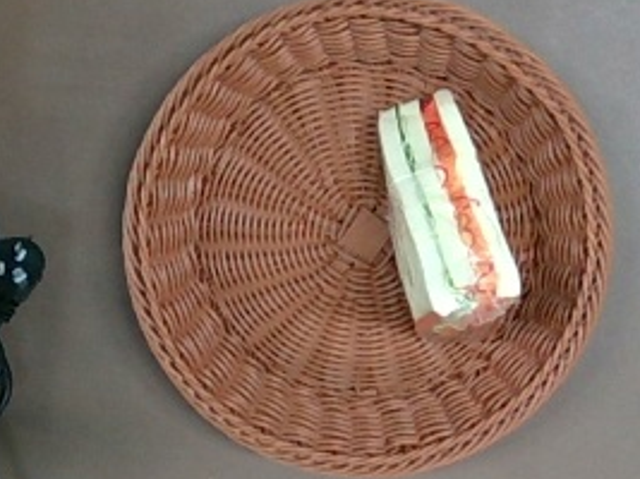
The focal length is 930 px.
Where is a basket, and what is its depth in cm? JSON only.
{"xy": [267, 336], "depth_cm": 60.7}
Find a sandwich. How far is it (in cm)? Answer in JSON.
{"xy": [447, 214], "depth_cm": 51.2}
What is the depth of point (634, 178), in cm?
59.8
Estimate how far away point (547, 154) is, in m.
0.561
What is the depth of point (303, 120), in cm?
57.7
